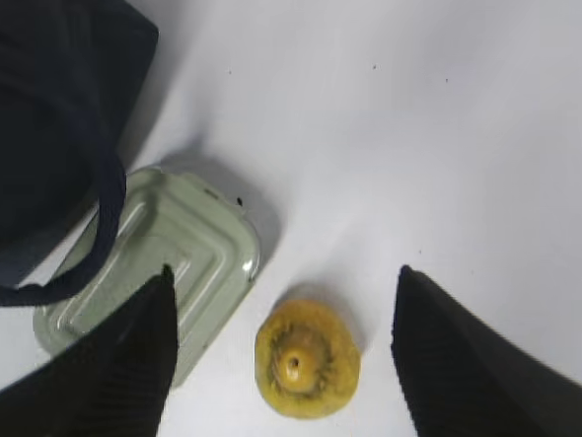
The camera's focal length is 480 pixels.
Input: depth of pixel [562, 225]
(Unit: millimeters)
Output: ~326 millimeters
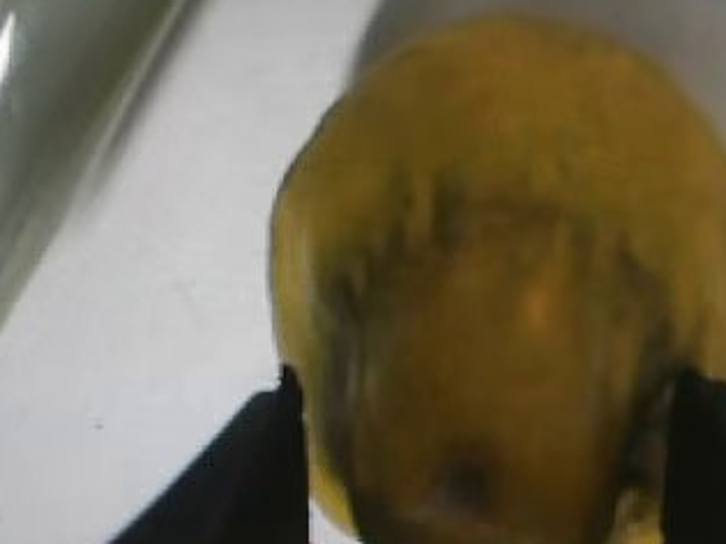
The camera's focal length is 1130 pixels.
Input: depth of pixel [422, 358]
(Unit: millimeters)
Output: ~104 millimeters
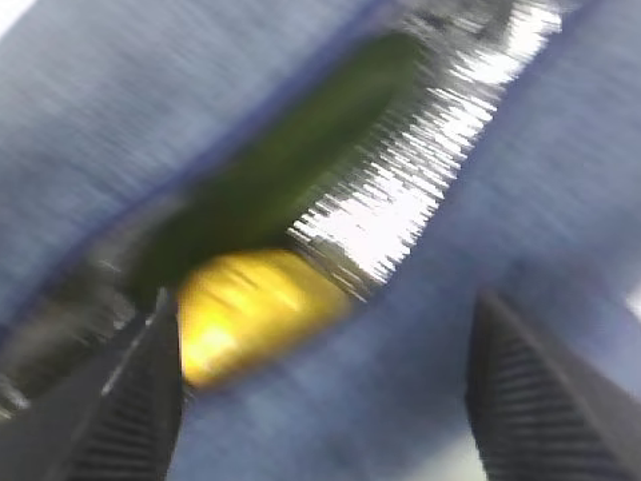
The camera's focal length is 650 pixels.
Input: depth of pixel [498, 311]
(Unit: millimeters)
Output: ~110 millimeters
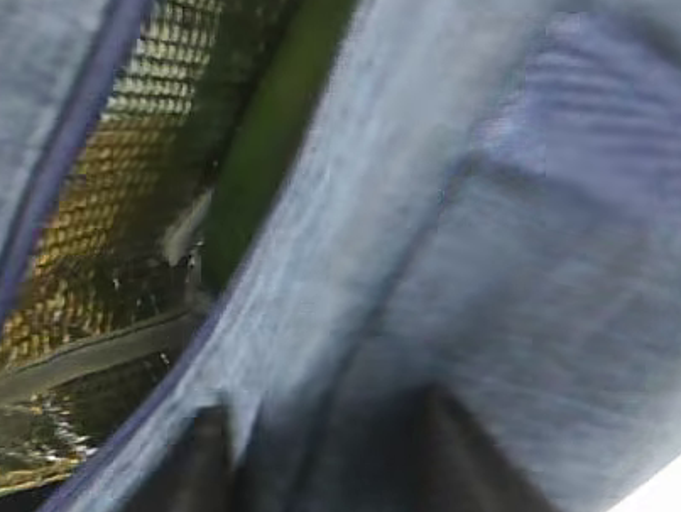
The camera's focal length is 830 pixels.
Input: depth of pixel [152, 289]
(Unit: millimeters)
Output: ~267 millimeters
